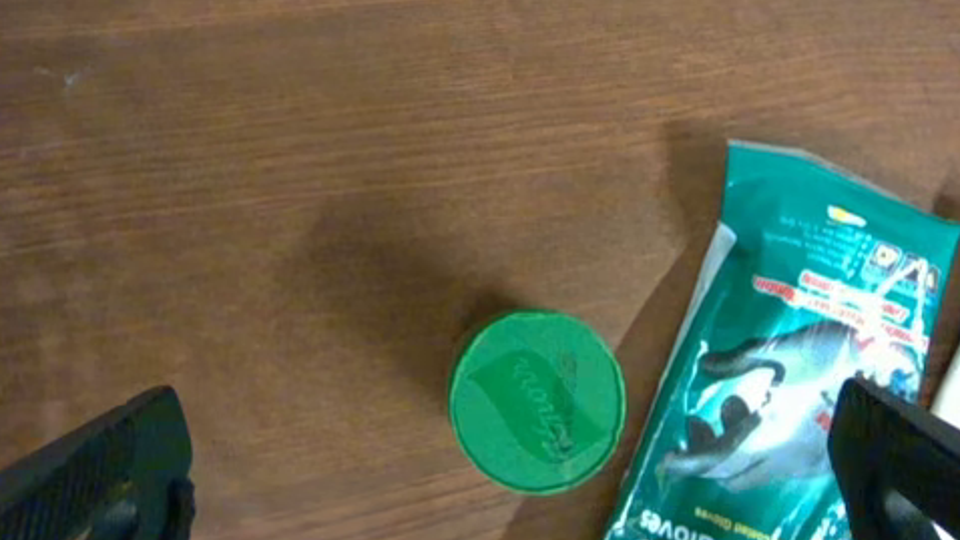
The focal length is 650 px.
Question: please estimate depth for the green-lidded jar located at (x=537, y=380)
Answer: 24.6cm

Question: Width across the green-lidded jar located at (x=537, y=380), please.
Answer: 6.6cm

